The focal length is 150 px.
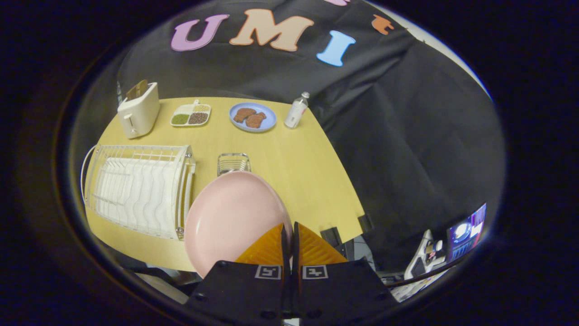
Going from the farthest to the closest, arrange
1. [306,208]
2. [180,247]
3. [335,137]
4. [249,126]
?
[335,137] > [249,126] > [306,208] > [180,247]

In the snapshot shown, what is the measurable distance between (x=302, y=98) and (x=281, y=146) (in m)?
0.26

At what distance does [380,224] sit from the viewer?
0.82 m

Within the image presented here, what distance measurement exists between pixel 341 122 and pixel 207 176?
1067 mm

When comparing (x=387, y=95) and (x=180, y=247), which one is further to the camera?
(x=387, y=95)

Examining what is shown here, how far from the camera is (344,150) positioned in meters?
1.15

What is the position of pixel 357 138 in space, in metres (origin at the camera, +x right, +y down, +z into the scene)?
(0.507, -0.266, 1.038)

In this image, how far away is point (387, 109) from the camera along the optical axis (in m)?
0.79

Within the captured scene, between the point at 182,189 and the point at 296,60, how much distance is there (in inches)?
34.69

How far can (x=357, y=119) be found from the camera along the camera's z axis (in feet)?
3.33

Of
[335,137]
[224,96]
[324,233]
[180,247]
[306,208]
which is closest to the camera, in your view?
[180,247]

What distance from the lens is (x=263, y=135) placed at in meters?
0.60

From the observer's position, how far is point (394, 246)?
0.67 metres

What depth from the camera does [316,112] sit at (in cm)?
101.5

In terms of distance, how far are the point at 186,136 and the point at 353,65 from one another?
3.367 feet

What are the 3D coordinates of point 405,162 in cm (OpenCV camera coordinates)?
(70.1, -4.4, 70.9)

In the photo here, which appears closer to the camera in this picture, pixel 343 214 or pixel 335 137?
pixel 343 214

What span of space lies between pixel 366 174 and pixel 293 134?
2.115 ft

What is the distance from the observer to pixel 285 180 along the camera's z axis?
1.698 ft

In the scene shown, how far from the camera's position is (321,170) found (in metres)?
0.61

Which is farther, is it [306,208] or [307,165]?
[307,165]

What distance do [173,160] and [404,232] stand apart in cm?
124.4

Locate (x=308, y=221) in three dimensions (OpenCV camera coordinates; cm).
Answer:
(5.6, 19.6, 45.2)
